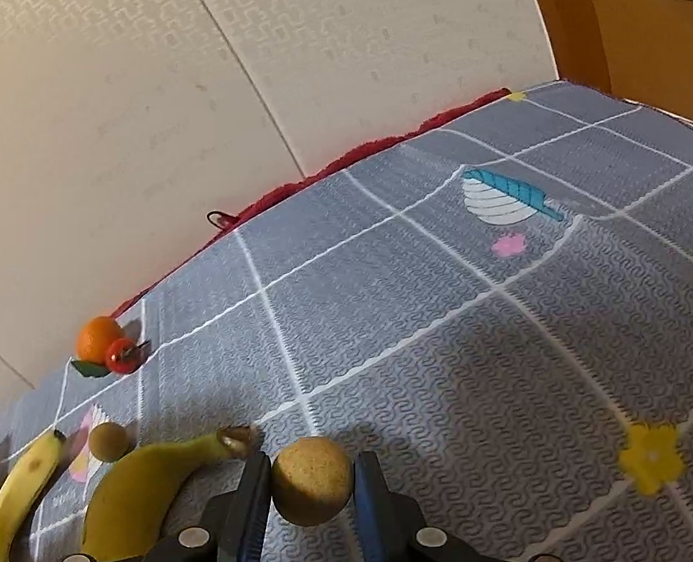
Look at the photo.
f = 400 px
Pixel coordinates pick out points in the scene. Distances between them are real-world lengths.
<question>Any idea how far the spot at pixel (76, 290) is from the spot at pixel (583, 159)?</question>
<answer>466 mm</answer>
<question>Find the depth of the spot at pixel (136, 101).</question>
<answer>287 mm</answer>
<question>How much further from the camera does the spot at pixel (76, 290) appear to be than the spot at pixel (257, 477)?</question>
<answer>240 mm</answer>
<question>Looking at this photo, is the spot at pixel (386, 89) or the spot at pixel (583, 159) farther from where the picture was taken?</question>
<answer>the spot at pixel (386, 89)</answer>
